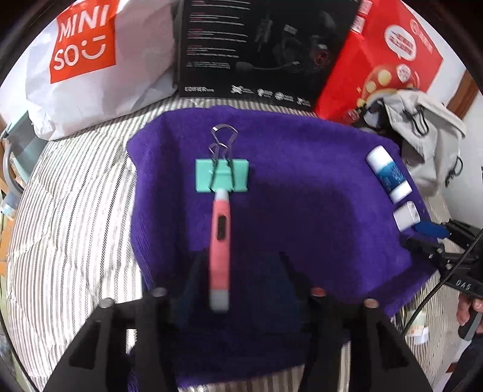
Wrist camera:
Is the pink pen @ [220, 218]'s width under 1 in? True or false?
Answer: True
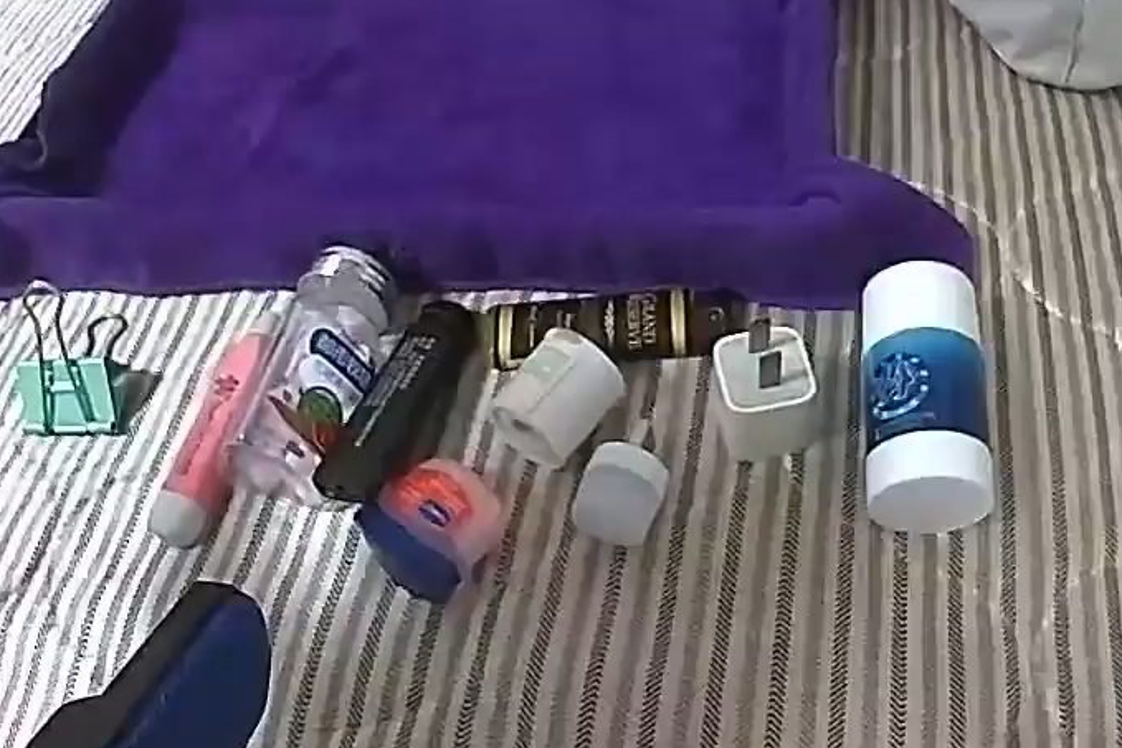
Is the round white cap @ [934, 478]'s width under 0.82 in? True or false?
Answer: False
